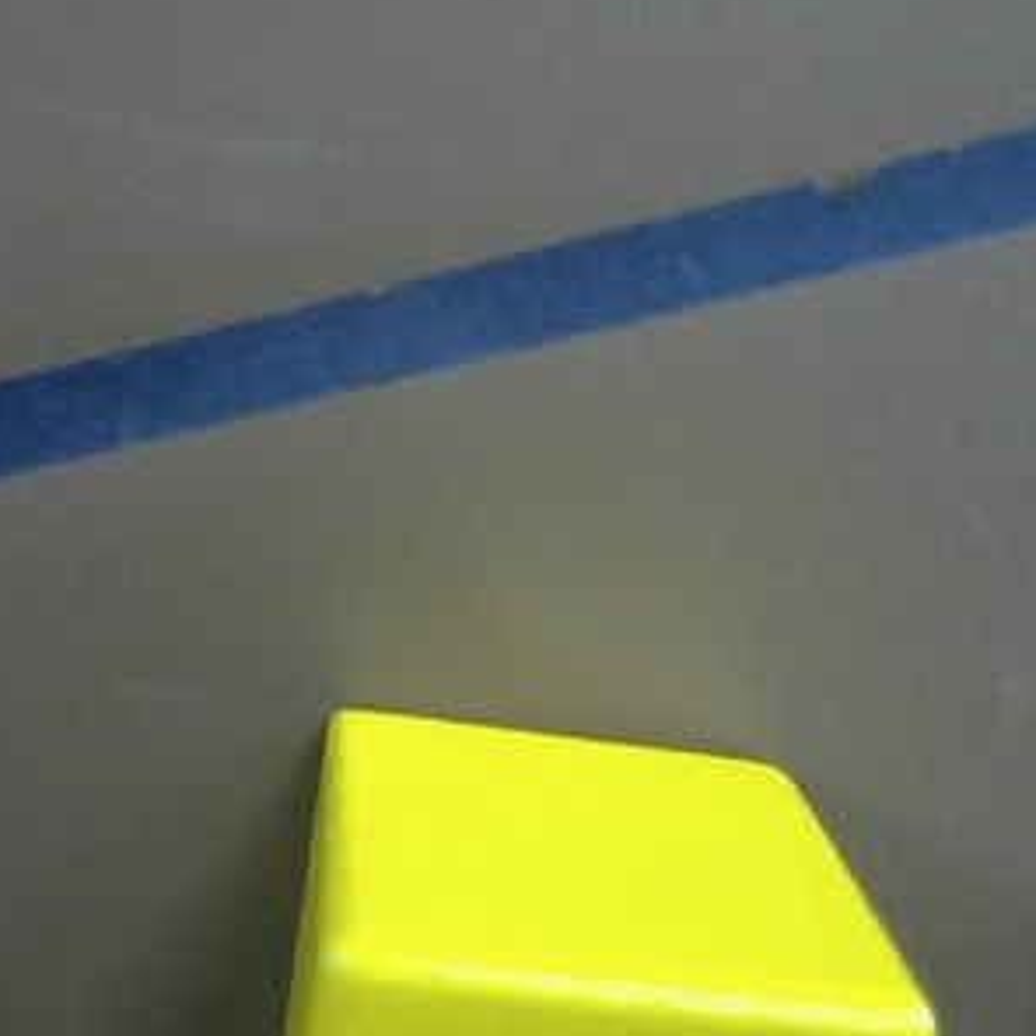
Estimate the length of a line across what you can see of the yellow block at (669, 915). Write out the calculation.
Physical size ≈ 5.0 cm
Endpoints: (306, 915), (873, 915)
Size in pixels = 873 - 306 = 567 px
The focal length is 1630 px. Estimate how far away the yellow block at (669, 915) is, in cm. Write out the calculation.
Distance from the camera = focal length * physical size / size in pixels = 1630 * 5.0 / 567 = 14.4 cm
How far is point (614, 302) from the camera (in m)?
0.167
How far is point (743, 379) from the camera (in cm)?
16.8
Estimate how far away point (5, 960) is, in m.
0.177
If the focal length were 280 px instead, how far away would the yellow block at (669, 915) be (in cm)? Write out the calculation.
Distance from the camera = focal length * physical size / size in pixels = 280 * 5.0 / 567 = 2.5 cm
